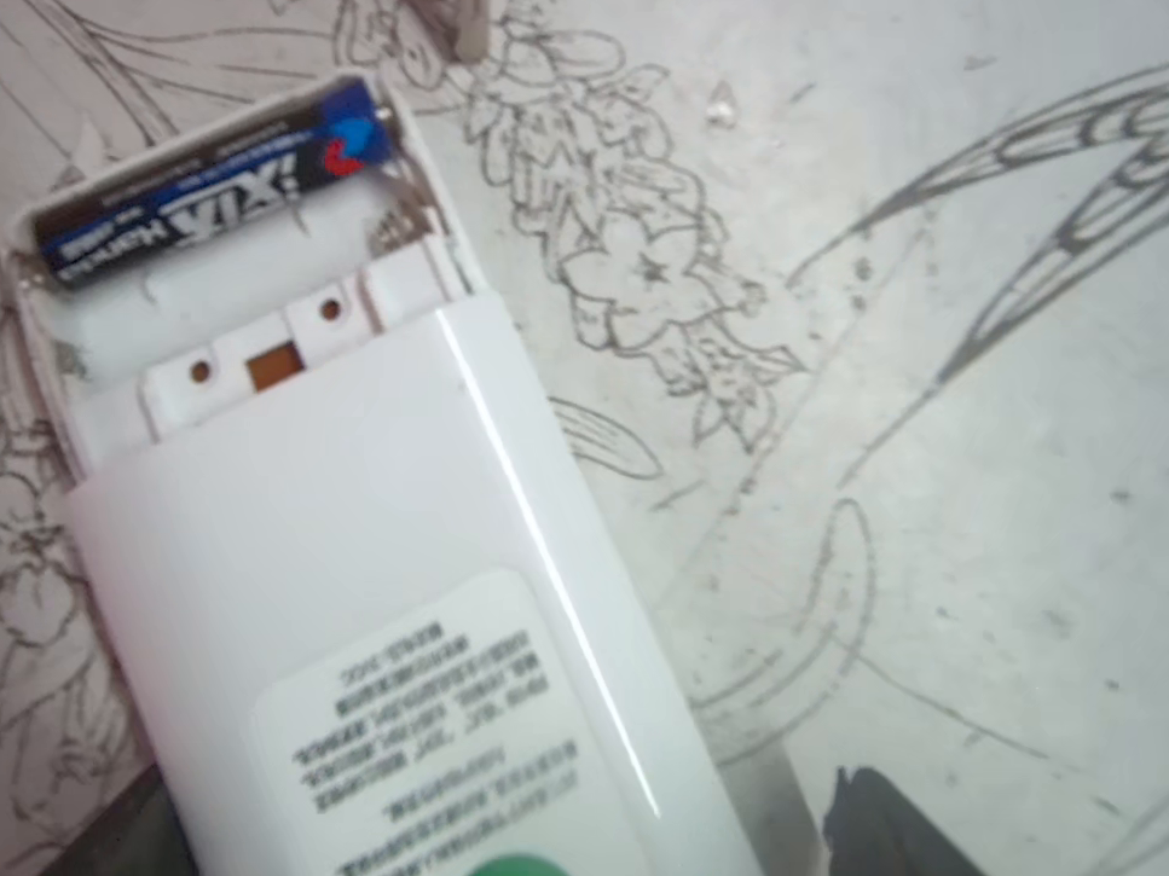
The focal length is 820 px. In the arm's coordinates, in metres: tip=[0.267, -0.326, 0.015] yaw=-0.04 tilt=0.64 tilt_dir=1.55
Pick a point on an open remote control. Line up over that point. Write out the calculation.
Open remote control: pixel (401, 648)
Spot straight below the gripper: (505, 823)
Offset right in the picture: about -0.010 m
Offset up in the picture: about 0.021 m
Picture right, in the arm's axes = (cos(yaw), sin(yaw)) = (cos(-0.04), sin(-0.04)) = (0.999, -0.040)
Picture up, in the arm's axes = (-sin(yaw), cos(yaw)) = (0.040, 0.999)
Move = offset right * picture right + offset up * picture up = -0.010 * (0.999, -0.040) + 0.021 * (0.040, 0.999) = (-0.009, 0.021) m
New position = tip + move = (0.267, -0.326) + (-0.009, 0.021) = (0.258, -0.305) m
Distance to move = sqrt((-0.009)^2 + 0.021^2) = 0.023 m
Already lined up (within 0.02 m)? 0.023 >= 0.02, so no
